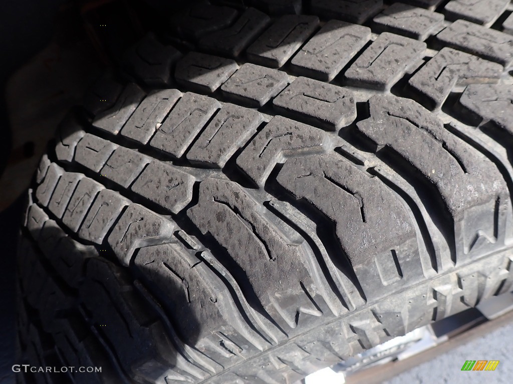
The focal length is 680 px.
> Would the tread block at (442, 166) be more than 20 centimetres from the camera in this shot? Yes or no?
Yes.
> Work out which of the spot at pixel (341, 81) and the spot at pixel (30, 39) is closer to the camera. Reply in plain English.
From the camera's viewpoint, the closer of the spot at pixel (341, 81) and the spot at pixel (30, 39) is the spot at pixel (341, 81).
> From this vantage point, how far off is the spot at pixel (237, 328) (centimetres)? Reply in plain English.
The distance from the camera to the spot at pixel (237, 328) comes out to 28.8 centimetres.
